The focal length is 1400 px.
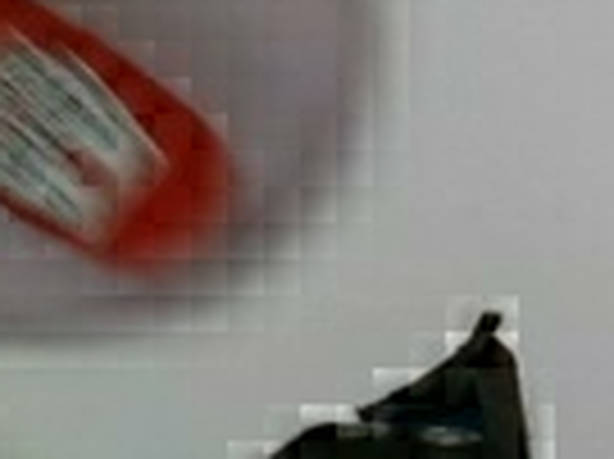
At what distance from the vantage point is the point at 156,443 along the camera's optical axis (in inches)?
23.01

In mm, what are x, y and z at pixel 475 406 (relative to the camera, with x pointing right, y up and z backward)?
(16, -17, -138)

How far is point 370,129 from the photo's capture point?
22.38 inches

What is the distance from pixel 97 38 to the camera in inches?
21.44

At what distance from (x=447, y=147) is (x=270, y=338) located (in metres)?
0.11

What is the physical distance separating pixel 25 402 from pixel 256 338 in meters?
0.10

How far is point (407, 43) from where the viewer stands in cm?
56.5

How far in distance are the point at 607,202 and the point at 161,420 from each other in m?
0.20

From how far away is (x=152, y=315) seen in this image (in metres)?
0.58

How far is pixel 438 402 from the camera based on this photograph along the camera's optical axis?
137 millimetres

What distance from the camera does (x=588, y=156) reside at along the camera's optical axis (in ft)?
1.84

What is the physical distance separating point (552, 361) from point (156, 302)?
16.2cm

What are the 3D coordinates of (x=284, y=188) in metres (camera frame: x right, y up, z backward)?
(-0.009, 0.017, -0.572)

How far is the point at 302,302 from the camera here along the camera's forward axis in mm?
576

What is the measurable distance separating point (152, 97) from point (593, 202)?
0.592 ft

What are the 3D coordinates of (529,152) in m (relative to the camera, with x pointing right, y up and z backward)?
(0.090, 0.031, -0.563)

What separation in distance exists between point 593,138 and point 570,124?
1.1cm

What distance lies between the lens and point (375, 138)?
0.57m
